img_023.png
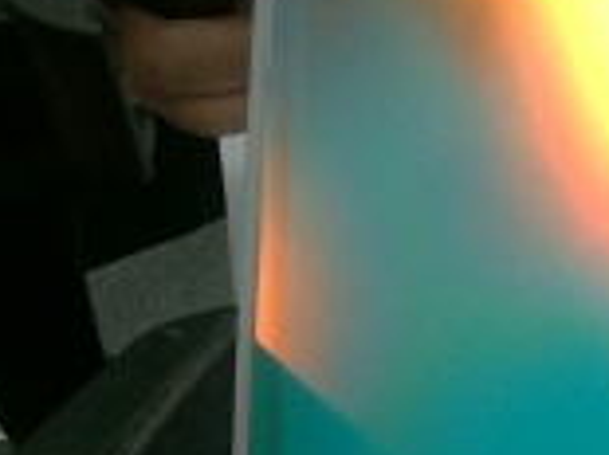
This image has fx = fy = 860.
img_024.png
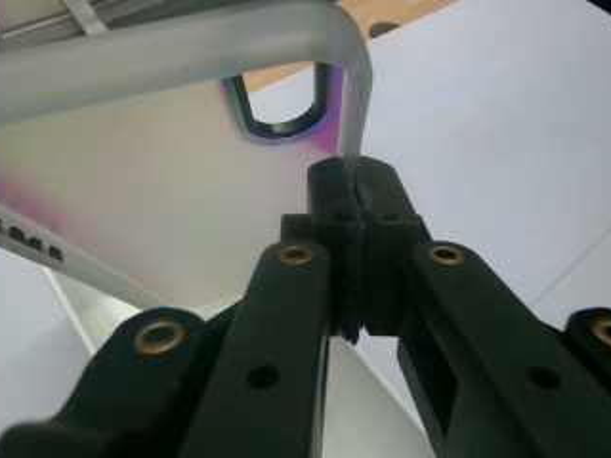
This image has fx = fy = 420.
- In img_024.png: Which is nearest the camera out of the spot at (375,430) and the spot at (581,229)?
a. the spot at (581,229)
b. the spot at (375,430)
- b.
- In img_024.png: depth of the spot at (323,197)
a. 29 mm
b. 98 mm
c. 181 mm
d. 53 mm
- b.
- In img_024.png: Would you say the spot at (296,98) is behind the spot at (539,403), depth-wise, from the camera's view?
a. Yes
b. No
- a.
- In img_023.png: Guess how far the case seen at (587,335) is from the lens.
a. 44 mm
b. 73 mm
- b.
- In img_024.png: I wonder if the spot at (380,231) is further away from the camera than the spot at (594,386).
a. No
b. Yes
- b.
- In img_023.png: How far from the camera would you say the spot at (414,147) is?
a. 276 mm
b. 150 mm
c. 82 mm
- c.
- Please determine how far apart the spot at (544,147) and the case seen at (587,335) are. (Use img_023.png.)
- 18 mm
